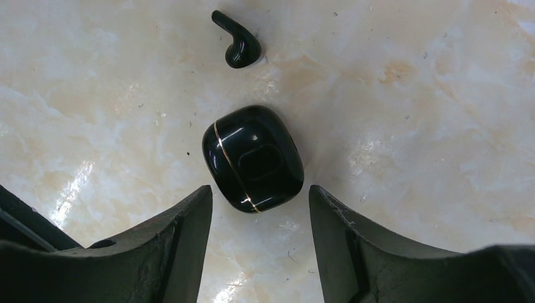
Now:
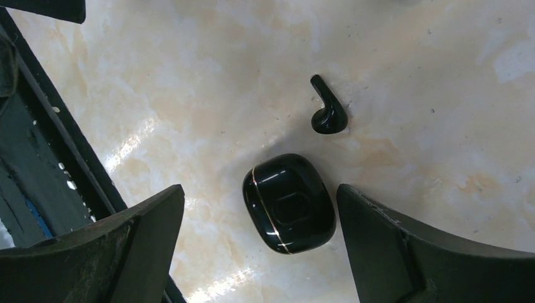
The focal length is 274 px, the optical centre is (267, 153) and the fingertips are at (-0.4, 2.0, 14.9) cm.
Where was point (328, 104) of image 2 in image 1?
[237, 36]
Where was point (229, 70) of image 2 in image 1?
[125, 35]
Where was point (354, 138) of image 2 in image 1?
[274, 66]
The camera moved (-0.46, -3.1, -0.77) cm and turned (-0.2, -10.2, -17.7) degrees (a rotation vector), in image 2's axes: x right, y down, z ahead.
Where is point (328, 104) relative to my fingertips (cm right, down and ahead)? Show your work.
In image 1: (237, 36)
Lens distortion: small
Without the rotation = (237, 36) rotated by (0.2, 10.2, 17.7) degrees = (323, 38)
Shift in y = 38 - 104 = -66 px
Pixels from centre = 38 - 153 = -115 px
Depth = (focal length * move down - pixels from centre * move ahead) / shift = (274 * (-3.1) - (-115) * (-0.77)) / (-66) = (-849.4 - 88.55) / (-66) = -937.95 / (-66) = 14.2 cm
Right of the camera = (x - centre x) * depth / focal length = (328 - 267) * 14.2 / 274 = 3.2 cm
Down from the camera = (y - centre y) * depth / focal length = (104 - 153) * 14.2 / 274 = -2.5 cm
From the fingertips = (right, down, depth) - fingertips = (3.2, -2.5, 14.2) - (-0.4, 2.0, 14.9) = (3.6, -4.5, -0.7) cm
Between the fingers? no
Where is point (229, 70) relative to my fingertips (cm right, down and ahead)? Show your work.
In image 1: (125, 35)
Lens distortion: small
Without the rotation = (125, 35) rotated by (0.2, 10.2, 17.7) degrees = (220, 13)
Shift in y = 13 - 70 = -57 px
Pixels from centre = 13 - 153 = -140 px
Depth = (focal length * move down - pixels from centre * move ahead) / shift = (274 * (-3.1) - (-140) * (-0.77)) / (-57) = (-849.4 - 107.8) / (-57) = -957.2 / (-57) = 16.8 cm
Right of the camera = (x - centre x) * depth / focal length = (229 - 267) * 16.8 / 274 = -2.3 cm
Down from the camera = (y - centre y) * depth / focal length = (70 - 153) * 16.8 / 274 = -5.1 cm
From the fingertips = (right, down, depth) - fingertips = (-2.3, -5.1, 16.8) - (-0.4, 2.0, 14.9) = (-1.9, -7.1, 1.9) cm
Between the fingers? no
